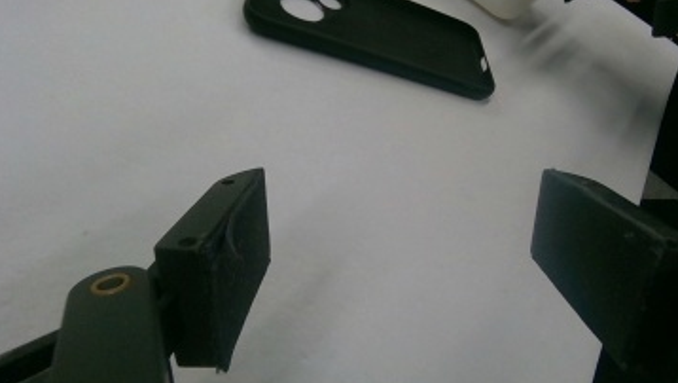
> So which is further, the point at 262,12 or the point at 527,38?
the point at 527,38
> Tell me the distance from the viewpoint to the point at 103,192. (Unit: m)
0.159 meters
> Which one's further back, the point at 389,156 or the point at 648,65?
the point at 648,65
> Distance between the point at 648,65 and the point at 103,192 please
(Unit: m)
0.484 meters
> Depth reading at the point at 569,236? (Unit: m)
0.088 meters
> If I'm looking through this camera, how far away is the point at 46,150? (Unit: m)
0.162 meters
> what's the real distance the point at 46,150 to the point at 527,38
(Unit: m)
0.349 meters
